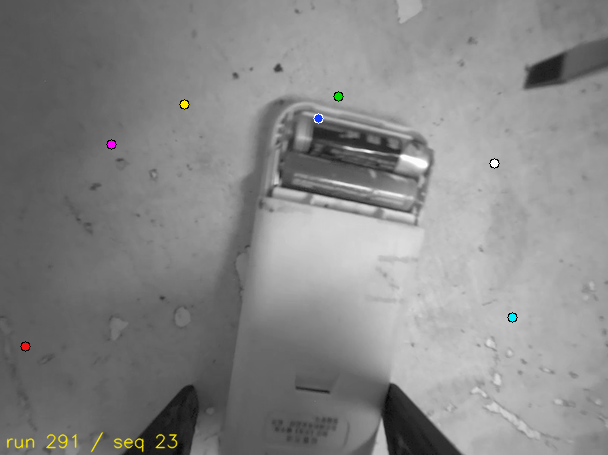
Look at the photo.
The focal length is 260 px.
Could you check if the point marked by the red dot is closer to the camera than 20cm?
yes
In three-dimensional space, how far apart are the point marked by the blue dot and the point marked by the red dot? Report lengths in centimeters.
12.4
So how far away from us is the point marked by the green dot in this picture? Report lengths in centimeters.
9.3
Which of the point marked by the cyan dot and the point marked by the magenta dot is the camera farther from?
point marked by the cyan dot
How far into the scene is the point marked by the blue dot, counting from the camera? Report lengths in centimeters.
8.1
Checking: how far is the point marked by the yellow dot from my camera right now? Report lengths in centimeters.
8.5
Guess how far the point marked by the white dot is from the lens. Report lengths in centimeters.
10.2
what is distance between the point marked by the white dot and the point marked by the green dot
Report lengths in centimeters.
6.3
